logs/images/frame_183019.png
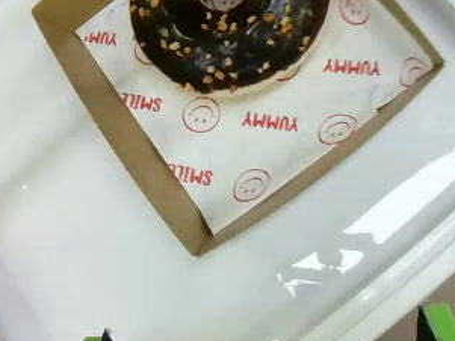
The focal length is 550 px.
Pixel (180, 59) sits 0.228m from the camera.
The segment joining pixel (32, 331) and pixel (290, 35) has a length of 0.189m.
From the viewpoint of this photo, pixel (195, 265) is 0.247m away.
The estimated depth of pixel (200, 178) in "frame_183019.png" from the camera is 0.251m.
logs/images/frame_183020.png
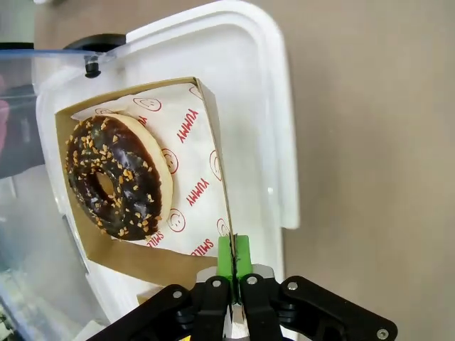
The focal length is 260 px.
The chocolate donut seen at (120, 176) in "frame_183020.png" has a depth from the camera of 0.146m.
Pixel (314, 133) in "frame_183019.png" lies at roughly 0.244m from the camera.
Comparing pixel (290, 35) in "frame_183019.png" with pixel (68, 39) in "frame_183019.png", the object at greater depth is pixel (68, 39) in "frame_183019.png".
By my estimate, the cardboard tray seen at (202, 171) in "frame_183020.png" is 0.160m from the camera.
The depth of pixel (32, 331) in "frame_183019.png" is 0.257m.
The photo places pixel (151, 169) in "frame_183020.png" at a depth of 0.147m.
